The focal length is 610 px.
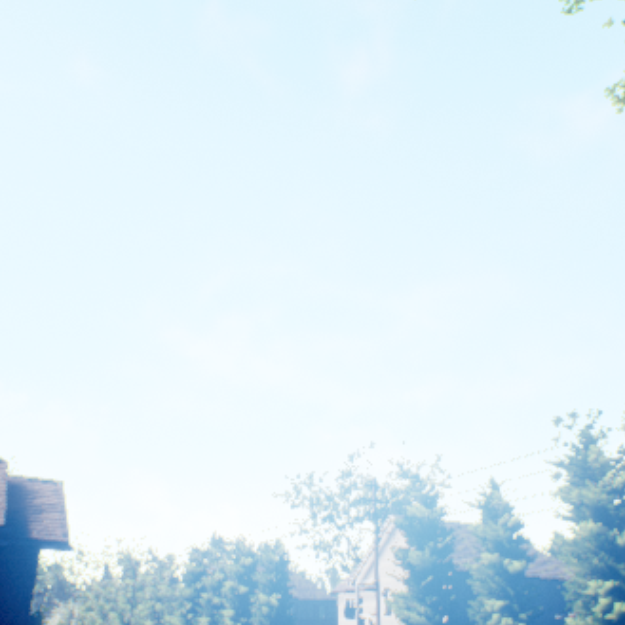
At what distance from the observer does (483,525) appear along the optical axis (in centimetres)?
2835

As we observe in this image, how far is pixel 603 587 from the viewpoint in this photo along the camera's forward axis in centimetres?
2197

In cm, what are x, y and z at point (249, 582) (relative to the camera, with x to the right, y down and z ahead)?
(-534, 2327, 4904)

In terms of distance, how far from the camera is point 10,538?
14924mm

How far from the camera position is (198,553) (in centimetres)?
5993

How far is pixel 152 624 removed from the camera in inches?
2518

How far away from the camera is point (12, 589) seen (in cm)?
1484

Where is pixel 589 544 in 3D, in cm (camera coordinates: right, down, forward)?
(1155, 977, 2399)

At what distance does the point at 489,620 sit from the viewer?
26.2 metres

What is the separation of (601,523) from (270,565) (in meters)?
28.8

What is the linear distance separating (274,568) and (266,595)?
7.41ft

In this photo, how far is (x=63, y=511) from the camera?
55.3 ft

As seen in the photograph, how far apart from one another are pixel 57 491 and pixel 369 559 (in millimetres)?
31196

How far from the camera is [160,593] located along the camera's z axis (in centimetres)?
6540

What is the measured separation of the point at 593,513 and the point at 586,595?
3.32 m

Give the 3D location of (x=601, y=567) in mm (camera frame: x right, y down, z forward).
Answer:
(11412, 10159, 22619)
